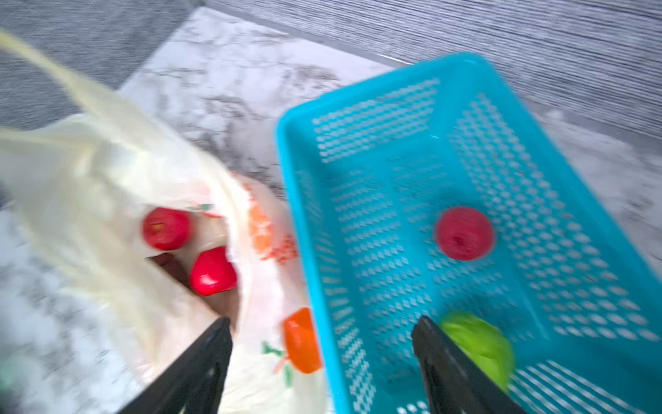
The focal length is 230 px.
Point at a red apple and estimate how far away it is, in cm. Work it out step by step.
Location: (464, 233)
Opposite edges: (463, 206), (463, 260)
Apparent size = 260 - 206 = 54 px
Real size ≈ 5.9 cm
Distance = focal length × real size / apparent size = 230 × 5.9 / 54 = 25.1 cm
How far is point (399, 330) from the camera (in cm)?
27.6
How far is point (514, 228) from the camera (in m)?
0.271
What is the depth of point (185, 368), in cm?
6.8
